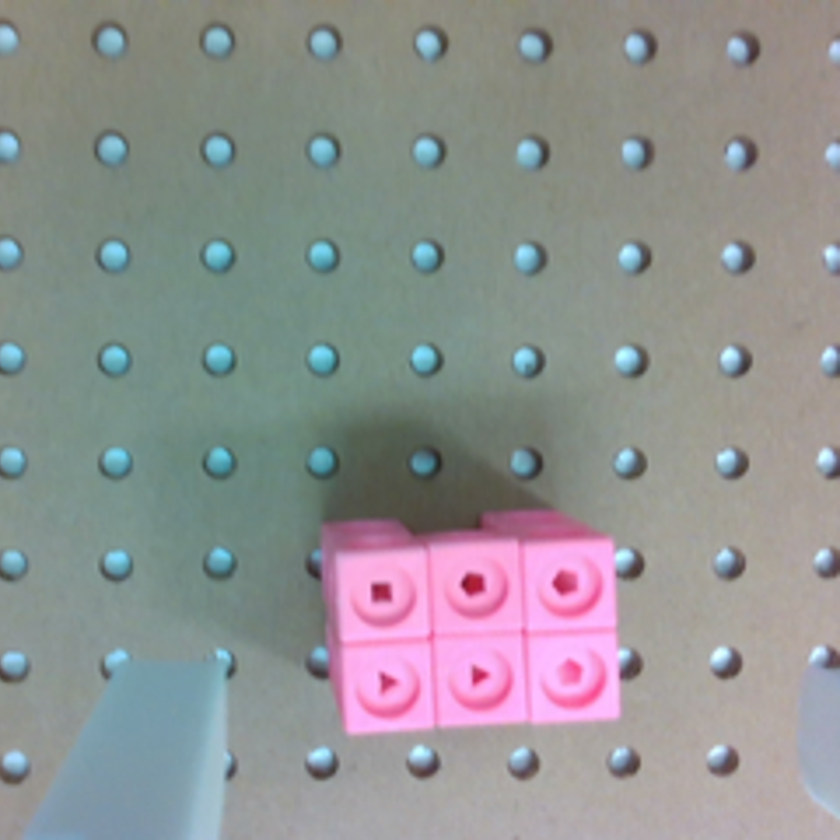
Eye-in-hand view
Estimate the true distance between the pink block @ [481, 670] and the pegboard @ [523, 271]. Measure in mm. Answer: ~98 mm
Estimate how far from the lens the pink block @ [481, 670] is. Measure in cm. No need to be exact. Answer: ~23 cm
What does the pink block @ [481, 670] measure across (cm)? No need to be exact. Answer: ~2 cm
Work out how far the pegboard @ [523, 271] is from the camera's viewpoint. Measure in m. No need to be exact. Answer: ~0.26 m
